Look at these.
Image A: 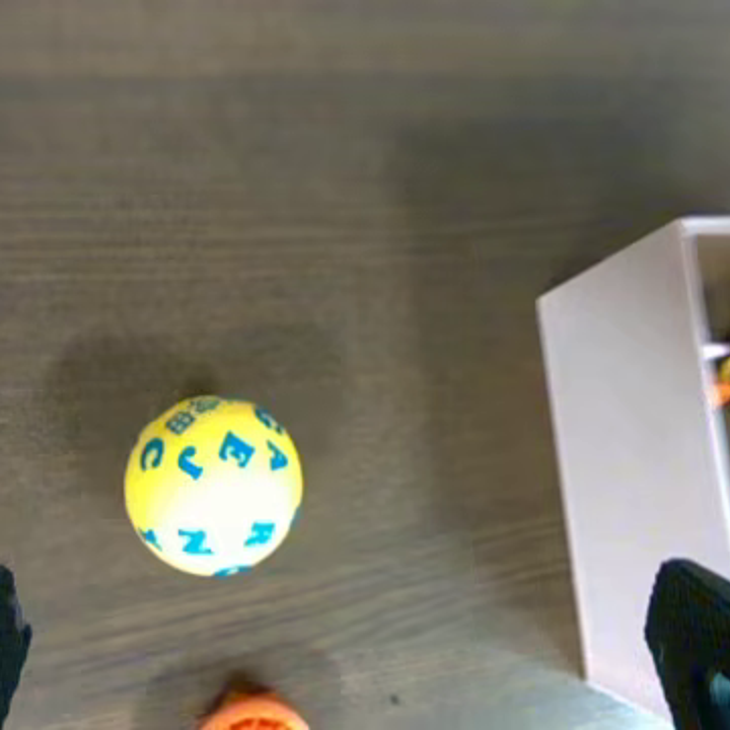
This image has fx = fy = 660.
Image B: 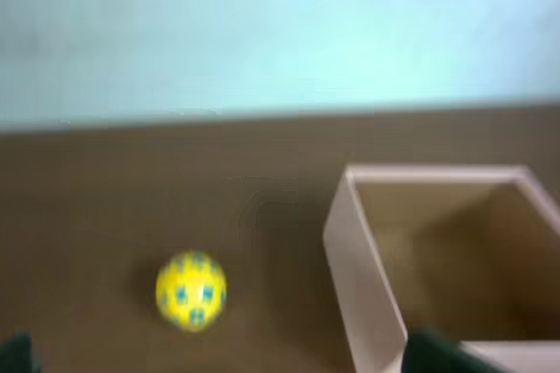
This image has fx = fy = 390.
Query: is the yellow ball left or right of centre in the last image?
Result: left
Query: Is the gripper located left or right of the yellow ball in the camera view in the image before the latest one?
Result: right
